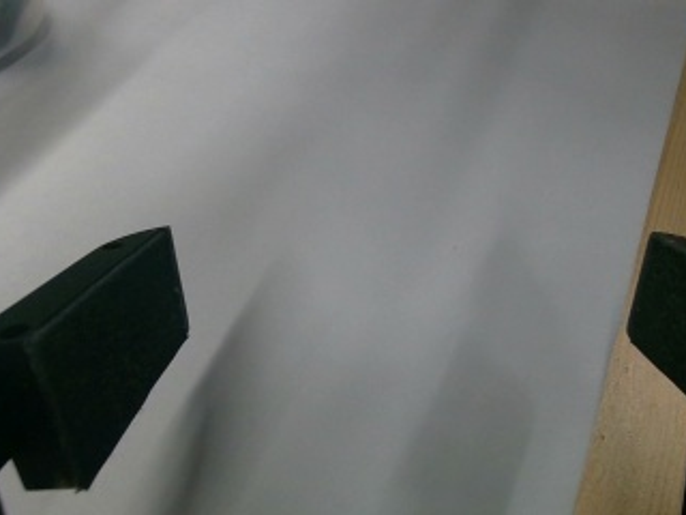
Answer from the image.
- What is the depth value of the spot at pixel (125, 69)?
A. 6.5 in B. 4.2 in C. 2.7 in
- A
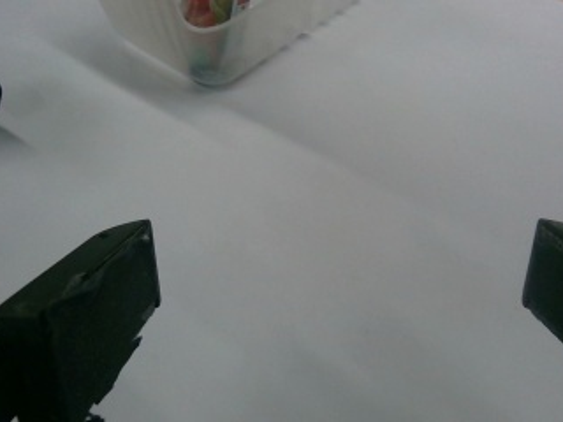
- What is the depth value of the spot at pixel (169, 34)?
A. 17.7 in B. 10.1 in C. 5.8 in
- B
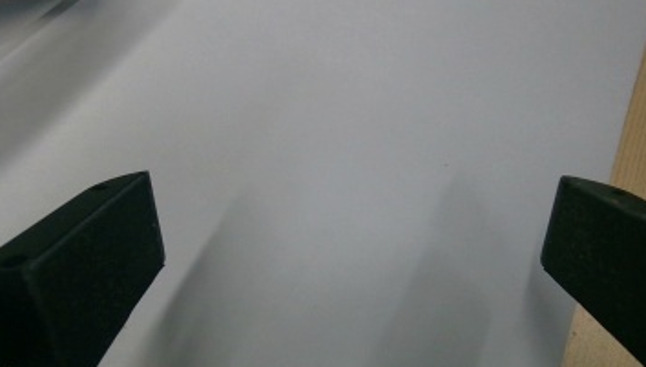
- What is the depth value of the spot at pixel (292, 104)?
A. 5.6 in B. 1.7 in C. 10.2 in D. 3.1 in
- A
